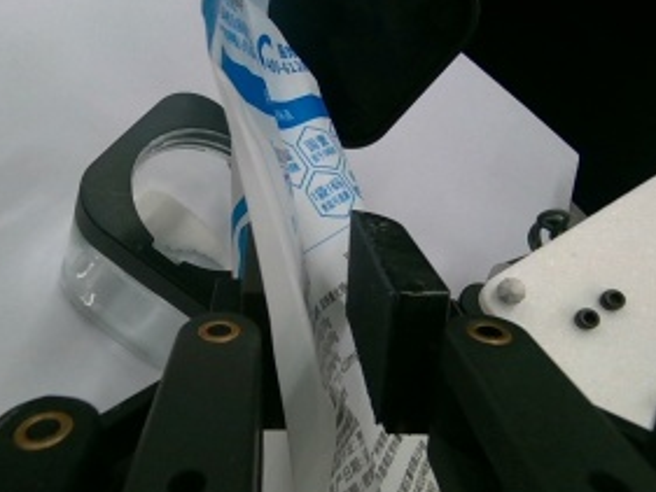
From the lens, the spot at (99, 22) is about 11.1 in away.
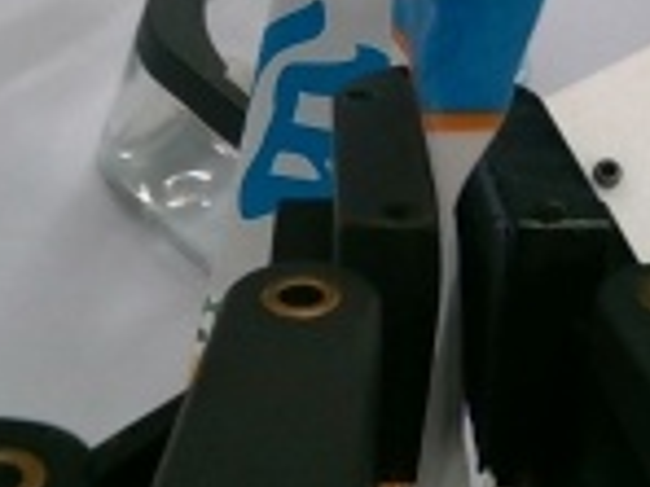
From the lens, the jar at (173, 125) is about 10.3 in away.
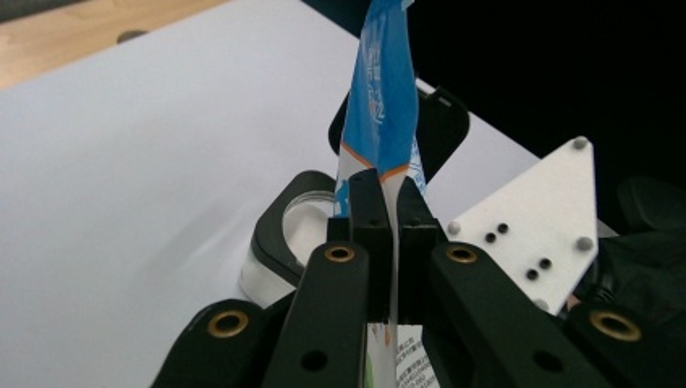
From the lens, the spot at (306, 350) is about 2.0 in away.
